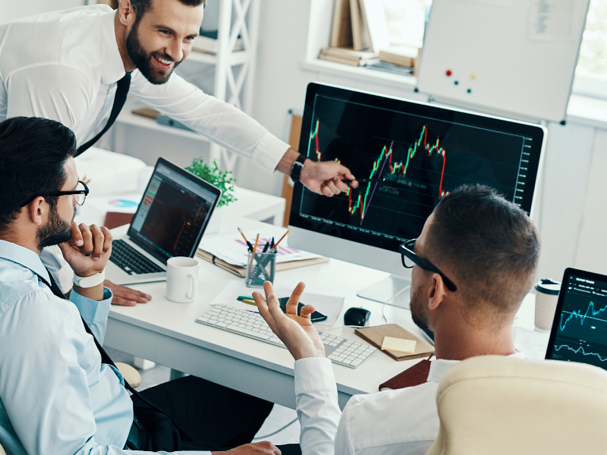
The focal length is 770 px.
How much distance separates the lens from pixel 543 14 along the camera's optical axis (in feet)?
10.9

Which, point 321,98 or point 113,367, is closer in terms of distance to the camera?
point 113,367

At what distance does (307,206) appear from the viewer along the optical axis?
2082 mm

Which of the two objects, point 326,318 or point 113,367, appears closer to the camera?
point 113,367

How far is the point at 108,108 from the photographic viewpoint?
2.16 meters

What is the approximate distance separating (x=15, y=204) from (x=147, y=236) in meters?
0.85

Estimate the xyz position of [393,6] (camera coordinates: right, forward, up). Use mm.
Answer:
(503, 4301, 1234)

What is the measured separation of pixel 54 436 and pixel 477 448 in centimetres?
70

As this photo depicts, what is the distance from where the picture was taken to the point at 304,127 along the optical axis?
2047 mm

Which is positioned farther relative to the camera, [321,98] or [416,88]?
[416,88]

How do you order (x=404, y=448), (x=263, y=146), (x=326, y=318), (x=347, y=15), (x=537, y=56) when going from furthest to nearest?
(x=347, y=15) → (x=537, y=56) → (x=263, y=146) → (x=326, y=318) → (x=404, y=448)

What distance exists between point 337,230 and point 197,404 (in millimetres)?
577

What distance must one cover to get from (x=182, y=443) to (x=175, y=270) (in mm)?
431

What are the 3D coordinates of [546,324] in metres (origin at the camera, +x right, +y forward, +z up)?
(0.60, 1.89, -0.24)

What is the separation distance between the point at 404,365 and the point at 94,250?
709 mm

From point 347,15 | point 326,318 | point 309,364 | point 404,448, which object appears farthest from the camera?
point 347,15

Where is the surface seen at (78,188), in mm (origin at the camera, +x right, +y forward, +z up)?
(-421, 1470, 72)

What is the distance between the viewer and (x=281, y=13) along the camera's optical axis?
425 cm

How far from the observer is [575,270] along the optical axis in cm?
155

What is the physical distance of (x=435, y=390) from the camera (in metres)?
1.11

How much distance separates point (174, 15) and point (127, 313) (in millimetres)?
753

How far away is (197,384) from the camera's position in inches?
73.4

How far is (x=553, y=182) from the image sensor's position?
3.68 meters
